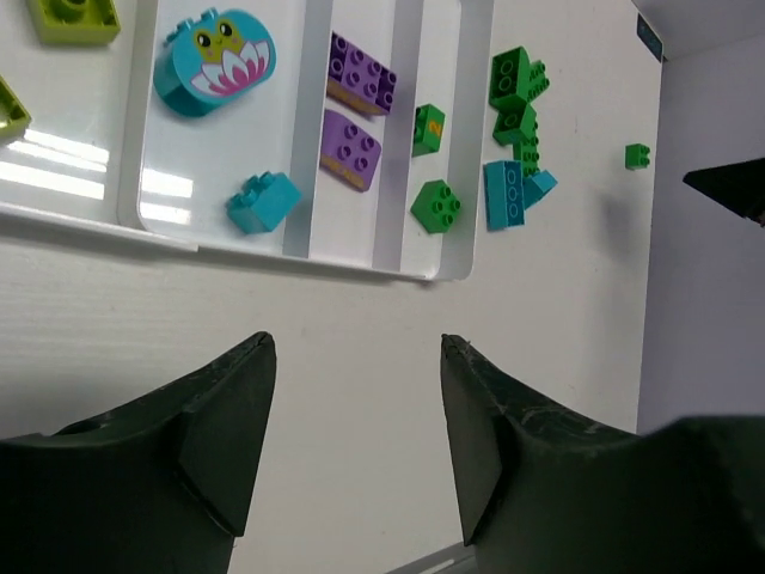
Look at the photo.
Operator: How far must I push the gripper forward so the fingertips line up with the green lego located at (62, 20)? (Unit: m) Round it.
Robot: 0.15 metres
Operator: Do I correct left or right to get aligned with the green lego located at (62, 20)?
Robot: left
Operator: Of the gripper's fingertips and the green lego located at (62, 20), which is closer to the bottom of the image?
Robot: the gripper's fingertips
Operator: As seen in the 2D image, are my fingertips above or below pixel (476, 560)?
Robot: above
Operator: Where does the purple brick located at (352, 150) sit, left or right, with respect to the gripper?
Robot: left
